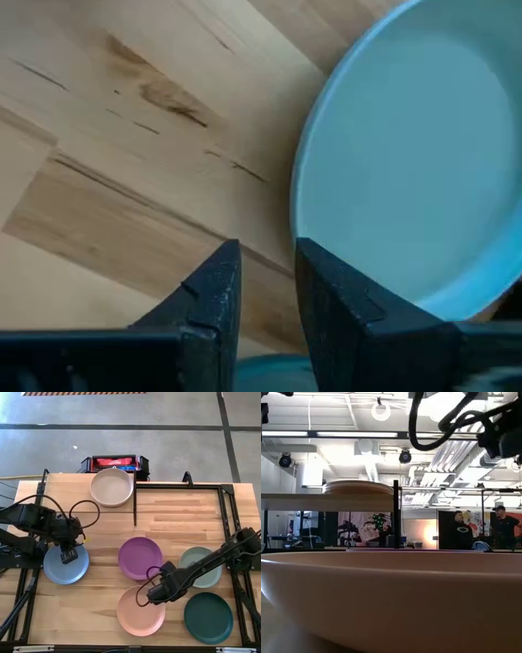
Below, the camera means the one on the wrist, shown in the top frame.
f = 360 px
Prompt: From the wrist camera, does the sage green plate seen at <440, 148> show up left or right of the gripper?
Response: Right

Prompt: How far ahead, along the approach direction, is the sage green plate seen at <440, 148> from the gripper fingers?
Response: 3.9in

